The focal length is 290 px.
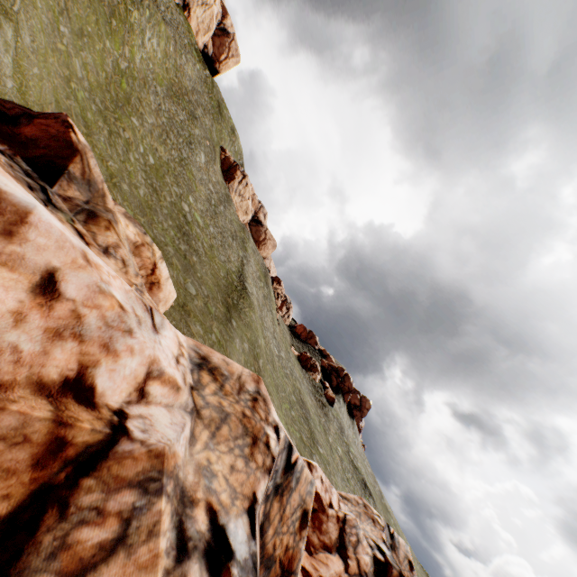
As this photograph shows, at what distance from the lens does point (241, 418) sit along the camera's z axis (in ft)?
22.3

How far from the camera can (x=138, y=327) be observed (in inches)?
181

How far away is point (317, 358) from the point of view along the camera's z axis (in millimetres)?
69938

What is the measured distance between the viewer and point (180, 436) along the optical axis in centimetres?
485

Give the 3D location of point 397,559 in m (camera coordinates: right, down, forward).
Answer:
(6.74, 16.80, 17.89)

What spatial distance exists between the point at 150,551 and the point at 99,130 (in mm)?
25557

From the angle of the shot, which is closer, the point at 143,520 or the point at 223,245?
the point at 143,520

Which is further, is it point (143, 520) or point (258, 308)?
point (258, 308)

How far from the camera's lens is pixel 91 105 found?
20.7 meters

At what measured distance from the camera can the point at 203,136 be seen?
50.4 metres

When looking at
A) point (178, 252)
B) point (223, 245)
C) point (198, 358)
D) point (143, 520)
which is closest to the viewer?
point (143, 520)

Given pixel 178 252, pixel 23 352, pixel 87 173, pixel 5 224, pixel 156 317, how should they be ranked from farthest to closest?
pixel 178 252 > pixel 87 173 > pixel 156 317 > pixel 23 352 > pixel 5 224

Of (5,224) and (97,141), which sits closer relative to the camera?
(5,224)

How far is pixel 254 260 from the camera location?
5531 centimetres

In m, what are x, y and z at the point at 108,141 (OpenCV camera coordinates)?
(-13.55, -11.10, 21.73)

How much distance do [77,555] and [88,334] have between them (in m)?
2.50

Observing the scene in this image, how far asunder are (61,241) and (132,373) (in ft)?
7.24

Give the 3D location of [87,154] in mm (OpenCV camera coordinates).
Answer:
(-8578, -5699, 12281)

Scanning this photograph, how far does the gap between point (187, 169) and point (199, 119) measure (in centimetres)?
2066

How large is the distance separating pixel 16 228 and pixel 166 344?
3.17 meters

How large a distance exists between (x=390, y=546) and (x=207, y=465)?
64.7 ft

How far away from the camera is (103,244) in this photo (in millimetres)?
10898

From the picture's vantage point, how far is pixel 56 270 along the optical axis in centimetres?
341
